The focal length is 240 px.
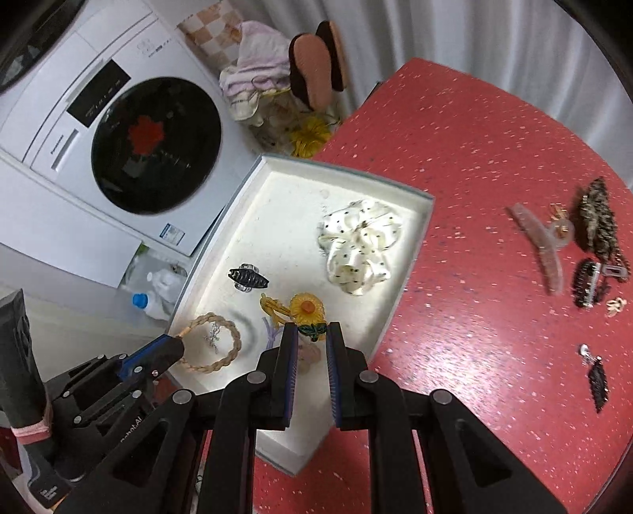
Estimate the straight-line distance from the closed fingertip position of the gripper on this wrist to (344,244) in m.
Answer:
0.094

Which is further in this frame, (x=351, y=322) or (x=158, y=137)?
(x=158, y=137)

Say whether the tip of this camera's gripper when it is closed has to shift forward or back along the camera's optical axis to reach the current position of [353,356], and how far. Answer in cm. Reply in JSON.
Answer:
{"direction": "back", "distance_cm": 4.2}

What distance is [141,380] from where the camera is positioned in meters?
0.120

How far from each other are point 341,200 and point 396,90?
0.235 m

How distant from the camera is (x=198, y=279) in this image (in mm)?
266

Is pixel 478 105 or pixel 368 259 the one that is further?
pixel 478 105

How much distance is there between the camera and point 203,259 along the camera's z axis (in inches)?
10.33

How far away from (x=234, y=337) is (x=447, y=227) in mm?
243

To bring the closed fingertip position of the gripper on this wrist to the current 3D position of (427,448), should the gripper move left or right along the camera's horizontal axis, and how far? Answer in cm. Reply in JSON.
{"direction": "right", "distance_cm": 3.4}

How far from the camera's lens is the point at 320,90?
0.503 metres

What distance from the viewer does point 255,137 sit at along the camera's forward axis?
0.932 meters

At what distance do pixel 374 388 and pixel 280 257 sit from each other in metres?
0.204

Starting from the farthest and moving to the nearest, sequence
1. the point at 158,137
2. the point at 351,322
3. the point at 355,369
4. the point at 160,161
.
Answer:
the point at 160,161 → the point at 158,137 → the point at 351,322 → the point at 355,369

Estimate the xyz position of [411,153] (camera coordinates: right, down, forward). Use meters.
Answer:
(0.124, -0.142, 0.254)

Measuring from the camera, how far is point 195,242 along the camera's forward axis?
0.987 metres

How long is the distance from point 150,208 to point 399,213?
2.752 ft

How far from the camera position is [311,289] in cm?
23.8

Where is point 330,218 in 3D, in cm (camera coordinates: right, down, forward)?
(1.9, -4.6, 21.0)

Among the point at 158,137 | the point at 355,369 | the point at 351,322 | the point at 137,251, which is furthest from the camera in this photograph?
the point at 137,251

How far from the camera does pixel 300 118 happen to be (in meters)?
0.990

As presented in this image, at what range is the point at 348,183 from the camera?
24.7 centimetres

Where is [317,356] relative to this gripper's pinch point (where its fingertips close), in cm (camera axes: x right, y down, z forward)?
(0.6, 4.3, 8.7)

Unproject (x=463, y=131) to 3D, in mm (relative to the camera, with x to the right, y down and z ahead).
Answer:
(208, -187, 240)

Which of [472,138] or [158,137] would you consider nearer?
[472,138]

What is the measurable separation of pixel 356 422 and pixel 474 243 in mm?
222

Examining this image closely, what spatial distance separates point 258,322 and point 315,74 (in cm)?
57.6
